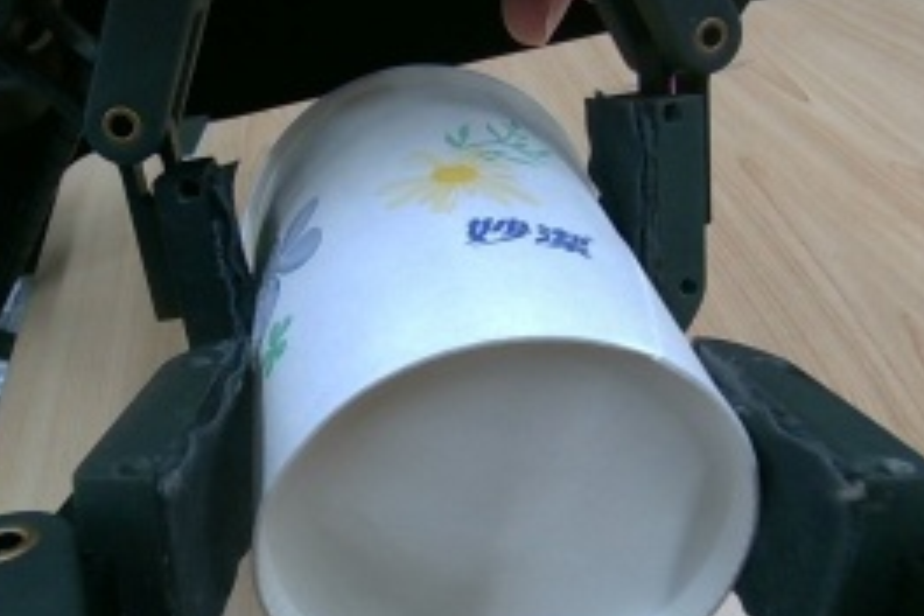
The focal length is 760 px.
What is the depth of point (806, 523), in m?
0.073
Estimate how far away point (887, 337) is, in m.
0.271
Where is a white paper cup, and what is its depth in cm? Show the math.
Position in the image: (505, 526)
Edge pixels: (262, 398), (709, 384)
Apparent span = sqrt((709 - 262)^2 + (398 - 384)^2) = 447 px
Real span ≈ 4.5 cm
Distance from the camera = focal length * real span / apparent span = 760 * 4.5 / 447 = 7.7 cm
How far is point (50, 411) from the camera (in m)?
0.312
